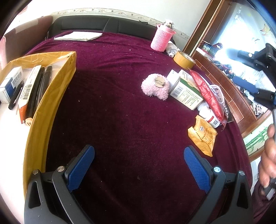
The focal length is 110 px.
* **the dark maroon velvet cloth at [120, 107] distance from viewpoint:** 6.4 inches
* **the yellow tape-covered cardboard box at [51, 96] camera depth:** 3.8 inches
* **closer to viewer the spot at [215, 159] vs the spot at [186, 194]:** the spot at [186, 194]
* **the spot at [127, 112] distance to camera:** 6.3 inches
